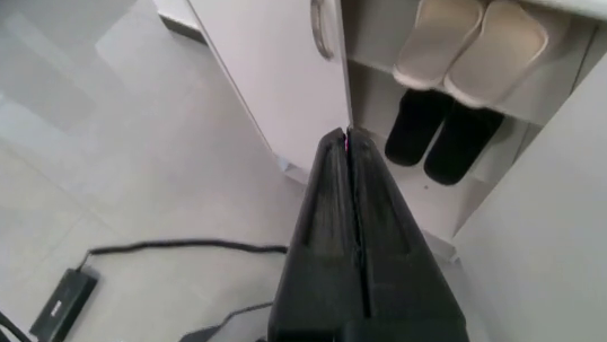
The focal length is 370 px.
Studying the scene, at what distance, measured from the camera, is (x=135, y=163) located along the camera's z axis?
125.6 centimetres

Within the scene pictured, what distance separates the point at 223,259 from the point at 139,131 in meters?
0.569

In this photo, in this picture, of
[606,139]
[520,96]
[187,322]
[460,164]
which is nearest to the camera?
[606,139]

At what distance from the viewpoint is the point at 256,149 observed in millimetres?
1220

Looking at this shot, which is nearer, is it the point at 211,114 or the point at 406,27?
the point at 406,27

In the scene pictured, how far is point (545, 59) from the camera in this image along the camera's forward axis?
19.45 inches

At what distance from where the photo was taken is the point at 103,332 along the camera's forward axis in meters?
1.055

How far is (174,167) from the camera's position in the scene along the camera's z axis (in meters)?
1.229

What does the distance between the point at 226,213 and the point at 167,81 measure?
1.933ft

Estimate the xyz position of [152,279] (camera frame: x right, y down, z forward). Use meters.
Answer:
(-0.435, 0.313, 1.092)

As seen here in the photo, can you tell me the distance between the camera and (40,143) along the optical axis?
1341 mm

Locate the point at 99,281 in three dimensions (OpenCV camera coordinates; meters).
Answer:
(-0.597, 0.324, 1.111)

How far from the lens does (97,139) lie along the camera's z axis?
1313mm

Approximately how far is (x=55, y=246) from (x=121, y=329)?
1.162 feet

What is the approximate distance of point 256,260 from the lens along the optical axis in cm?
107.2

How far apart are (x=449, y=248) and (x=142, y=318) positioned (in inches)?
33.88

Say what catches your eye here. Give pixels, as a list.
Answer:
- black cable (187, 243)

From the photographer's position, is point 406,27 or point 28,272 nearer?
point 406,27
